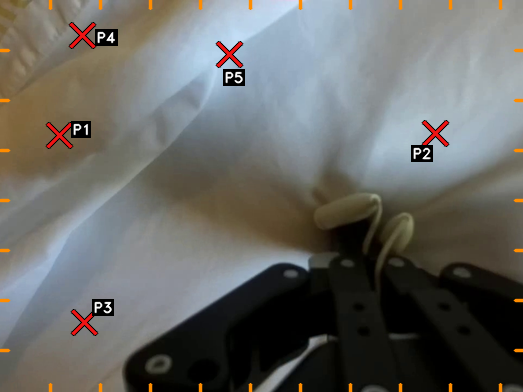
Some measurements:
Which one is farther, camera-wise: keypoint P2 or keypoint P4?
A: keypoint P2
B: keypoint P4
B
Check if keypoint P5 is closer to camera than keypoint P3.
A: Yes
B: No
A
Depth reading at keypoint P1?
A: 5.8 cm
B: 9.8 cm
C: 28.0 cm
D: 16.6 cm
D
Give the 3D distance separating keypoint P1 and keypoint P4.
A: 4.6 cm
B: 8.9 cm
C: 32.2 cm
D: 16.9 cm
A
